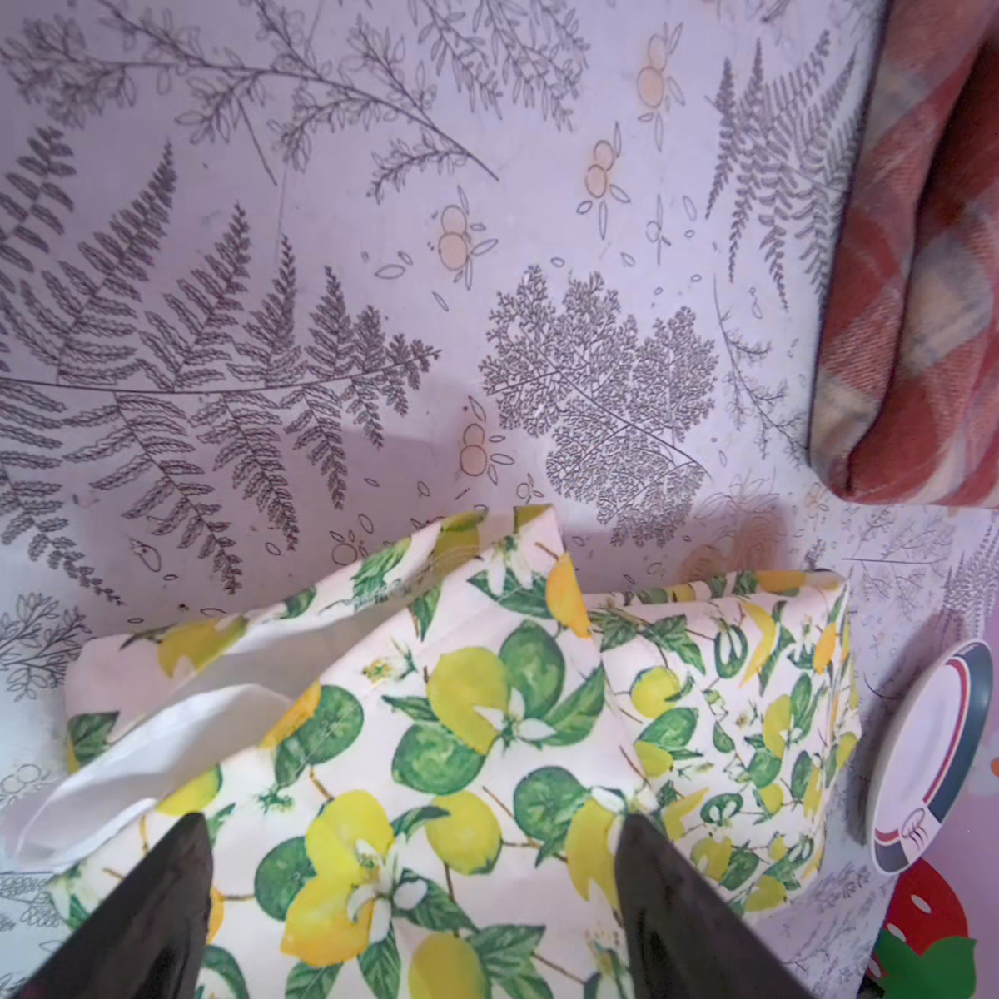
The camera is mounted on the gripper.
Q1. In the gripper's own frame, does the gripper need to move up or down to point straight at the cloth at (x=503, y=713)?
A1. Go down.

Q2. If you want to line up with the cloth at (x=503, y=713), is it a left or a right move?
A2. The answer is right.

